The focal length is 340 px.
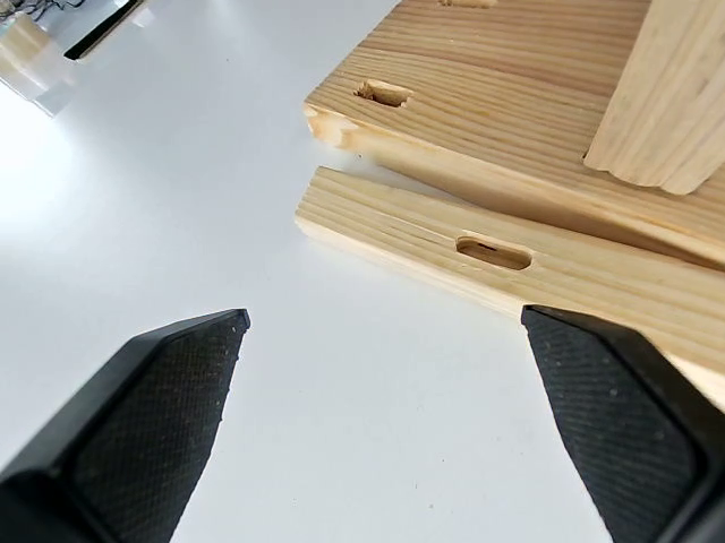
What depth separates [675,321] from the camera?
111 mm

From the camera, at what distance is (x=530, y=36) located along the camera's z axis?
0.177 metres

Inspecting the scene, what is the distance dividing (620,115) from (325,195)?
12.1cm

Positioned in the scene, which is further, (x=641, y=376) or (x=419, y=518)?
(x=419, y=518)

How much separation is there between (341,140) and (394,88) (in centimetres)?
4.3

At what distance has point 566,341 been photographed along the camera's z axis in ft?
0.249

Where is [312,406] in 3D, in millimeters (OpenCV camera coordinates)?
(-26, 47, 143)

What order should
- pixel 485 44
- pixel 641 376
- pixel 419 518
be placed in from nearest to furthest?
1. pixel 641 376
2. pixel 419 518
3. pixel 485 44

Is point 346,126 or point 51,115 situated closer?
point 346,126

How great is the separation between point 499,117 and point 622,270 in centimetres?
8.7

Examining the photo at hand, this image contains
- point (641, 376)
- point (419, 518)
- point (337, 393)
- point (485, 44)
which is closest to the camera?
point (641, 376)

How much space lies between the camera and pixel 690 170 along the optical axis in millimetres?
113

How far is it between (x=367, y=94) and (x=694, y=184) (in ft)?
0.528

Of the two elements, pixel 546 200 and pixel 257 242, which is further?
pixel 257 242

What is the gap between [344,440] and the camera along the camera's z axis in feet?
0.436

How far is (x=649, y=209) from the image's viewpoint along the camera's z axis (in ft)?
0.398

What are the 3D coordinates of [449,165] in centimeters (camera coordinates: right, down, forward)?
(3.6, -6.1, 16.3)

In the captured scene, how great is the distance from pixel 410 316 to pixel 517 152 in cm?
8.2

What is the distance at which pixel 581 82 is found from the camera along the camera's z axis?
153mm

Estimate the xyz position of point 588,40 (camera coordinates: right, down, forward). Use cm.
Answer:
(10.3, -12.2, 16.4)

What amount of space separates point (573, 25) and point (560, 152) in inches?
3.48

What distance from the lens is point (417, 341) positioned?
143 millimetres

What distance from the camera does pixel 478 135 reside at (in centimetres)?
15.5
